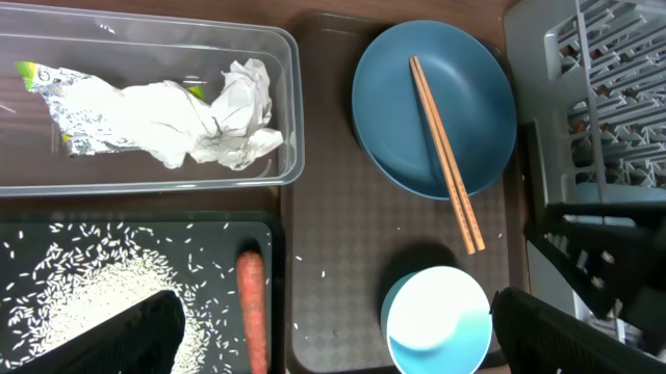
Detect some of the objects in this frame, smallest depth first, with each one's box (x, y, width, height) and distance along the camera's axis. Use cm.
1. clear plastic bin: [0, 3, 304, 193], 29.4 cm
2. white rice pile: [4, 233, 213, 141], 31.0 cm
3. crumpled white wrapper: [30, 59, 254, 111], 31.7 cm
4. orange carrot: [236, 250, 31, 124], 32.4 cm
5. dark cutting board: [0, 213, 284, 161], 33.9 cm
6. gray dish rack: [505, 0, 161, 342], 37.2 cm
7. brown tray: [282, 15, 245, 359], 38.1 cm
8. light blue cup: [381, 266, 111, 108], 39.1 cm
9. blue plate: [353, 21, 164, 178], 42.5 cm

